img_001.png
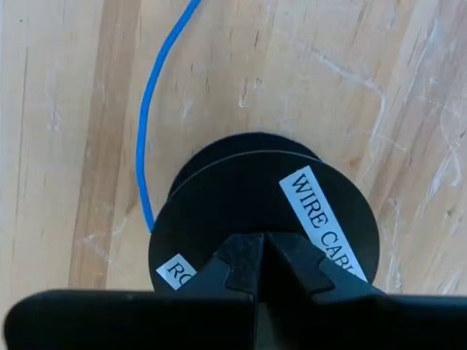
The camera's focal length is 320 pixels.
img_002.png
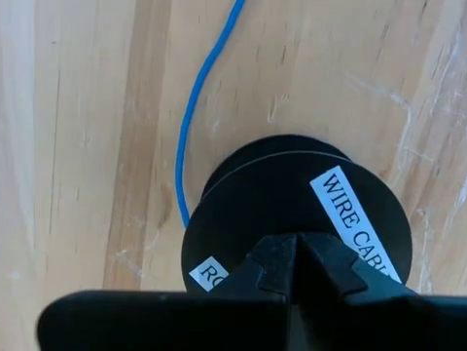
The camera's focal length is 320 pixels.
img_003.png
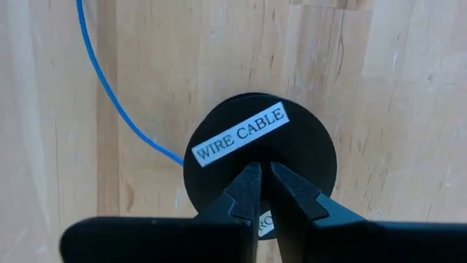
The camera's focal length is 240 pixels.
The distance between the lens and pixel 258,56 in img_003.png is 12.7 cm.
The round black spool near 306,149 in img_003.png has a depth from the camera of 10.6 cm.
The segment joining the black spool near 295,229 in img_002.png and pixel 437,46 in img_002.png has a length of 8.1 cm.
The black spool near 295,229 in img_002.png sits 9.1 cm from the camera.
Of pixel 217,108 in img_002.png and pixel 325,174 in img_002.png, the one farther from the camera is pixel 217,108 in img_002.png.
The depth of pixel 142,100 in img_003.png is 13.0 cm.
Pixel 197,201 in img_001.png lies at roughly 9.4 cm from the camera.
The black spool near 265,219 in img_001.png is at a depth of 9.4 cm.
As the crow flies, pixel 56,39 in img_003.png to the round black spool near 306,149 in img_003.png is 14.0 cm.
